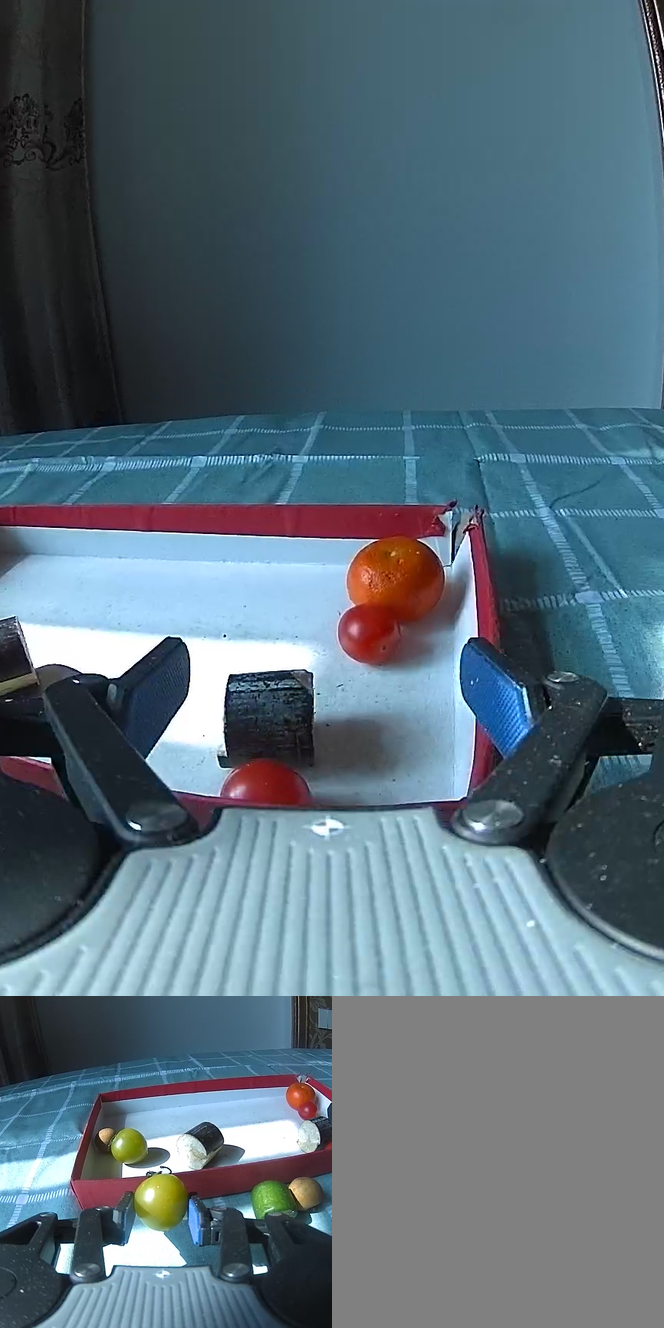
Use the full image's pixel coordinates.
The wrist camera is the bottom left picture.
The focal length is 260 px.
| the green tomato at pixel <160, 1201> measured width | 3 cm |
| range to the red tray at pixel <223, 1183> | 19 cm |
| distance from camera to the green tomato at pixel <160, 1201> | 13 cm |
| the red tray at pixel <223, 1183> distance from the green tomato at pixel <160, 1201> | 8 cm |
